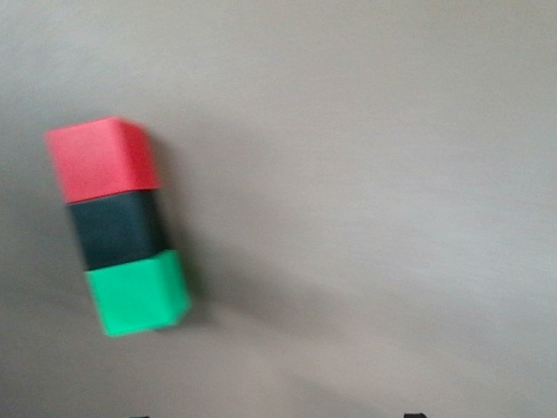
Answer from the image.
Not the length, the width: how wide is the green cube?

about 4.7 centimetres

How much distance separates the camera from the green cube?

about 22.0 centimetres

